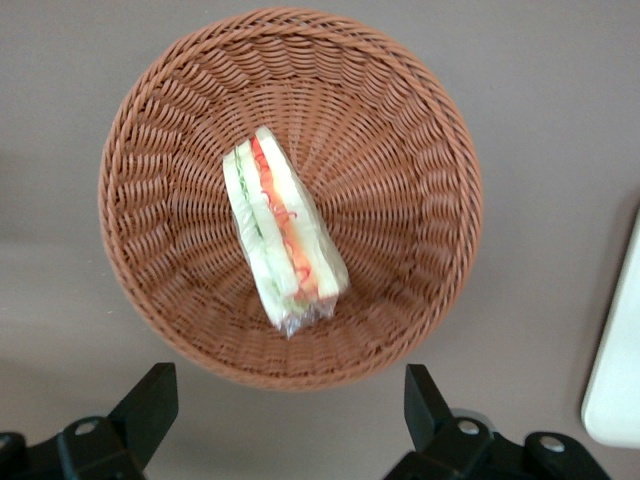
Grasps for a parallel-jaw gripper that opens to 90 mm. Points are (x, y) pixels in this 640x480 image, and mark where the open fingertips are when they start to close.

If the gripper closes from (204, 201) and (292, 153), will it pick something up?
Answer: No

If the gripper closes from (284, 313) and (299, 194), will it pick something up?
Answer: No

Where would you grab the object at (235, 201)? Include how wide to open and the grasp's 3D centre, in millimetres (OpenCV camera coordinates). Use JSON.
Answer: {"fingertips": [[229, 247], [324, 198]], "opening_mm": 79, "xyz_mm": [-33, -16, 279]}

